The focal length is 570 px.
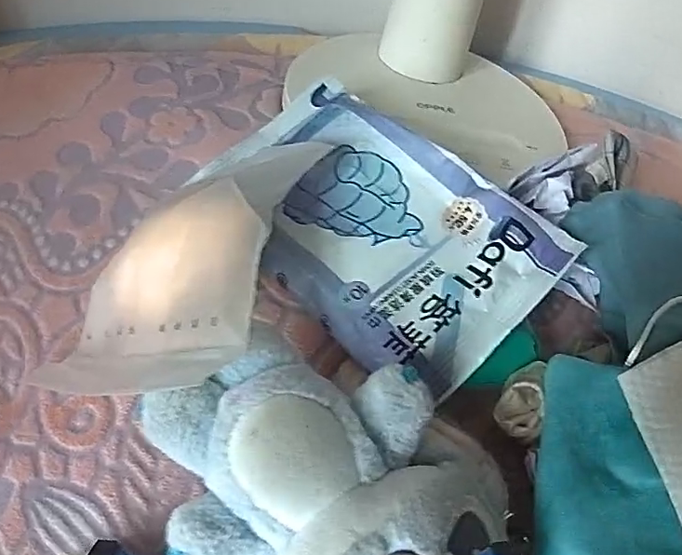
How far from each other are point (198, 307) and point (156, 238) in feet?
0.104

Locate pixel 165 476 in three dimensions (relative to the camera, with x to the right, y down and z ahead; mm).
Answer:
(-58, 65, 175)

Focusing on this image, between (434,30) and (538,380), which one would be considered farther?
(434,30)

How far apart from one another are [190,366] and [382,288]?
7.4 centimetres

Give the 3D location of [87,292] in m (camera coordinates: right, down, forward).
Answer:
(-0.099, 0.003, 0.211)

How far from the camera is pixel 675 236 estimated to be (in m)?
0.198

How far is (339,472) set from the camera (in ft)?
0.472

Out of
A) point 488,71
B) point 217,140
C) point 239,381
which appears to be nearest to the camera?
point 239,381

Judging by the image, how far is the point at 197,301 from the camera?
0.557 ft

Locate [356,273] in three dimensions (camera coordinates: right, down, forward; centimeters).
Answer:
(0.6, -0.2, 20.4)

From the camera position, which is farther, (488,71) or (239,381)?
(488,71)

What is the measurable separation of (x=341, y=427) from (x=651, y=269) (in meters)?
0.132

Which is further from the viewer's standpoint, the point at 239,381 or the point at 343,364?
the point at 343,364

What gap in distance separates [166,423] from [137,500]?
1.46 inches

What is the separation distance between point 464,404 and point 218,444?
0.089 m

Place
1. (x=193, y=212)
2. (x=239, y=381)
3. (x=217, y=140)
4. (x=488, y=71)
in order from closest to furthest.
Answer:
(x=239, y=381), (x=193, y=212), (x=217, y=140), (x=488, y=71)

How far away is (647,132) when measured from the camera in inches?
14.07

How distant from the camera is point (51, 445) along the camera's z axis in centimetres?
17.4

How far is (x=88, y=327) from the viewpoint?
0.191 m

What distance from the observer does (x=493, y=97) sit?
0.314 metres

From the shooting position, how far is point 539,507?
0.539 ft

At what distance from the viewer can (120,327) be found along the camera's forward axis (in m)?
0.181

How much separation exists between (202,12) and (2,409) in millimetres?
298
